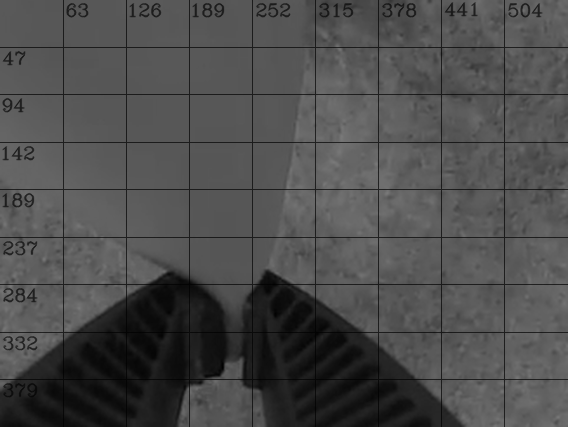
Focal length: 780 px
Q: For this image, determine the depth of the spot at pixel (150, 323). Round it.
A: 12 cm.
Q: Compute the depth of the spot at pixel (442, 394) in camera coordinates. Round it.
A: 31 cm.
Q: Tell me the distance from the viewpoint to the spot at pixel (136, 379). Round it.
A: 10 cm.
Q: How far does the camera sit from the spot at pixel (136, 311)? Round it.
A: 12 cm.
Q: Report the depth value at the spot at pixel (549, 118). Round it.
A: 28 cm.
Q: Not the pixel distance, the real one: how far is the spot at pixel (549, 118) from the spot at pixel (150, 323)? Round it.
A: 20 cm.
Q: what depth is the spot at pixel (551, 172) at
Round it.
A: 29 cm.
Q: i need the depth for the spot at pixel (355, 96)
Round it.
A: 26 cm.
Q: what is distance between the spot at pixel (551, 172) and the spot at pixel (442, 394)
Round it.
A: 9 cm.
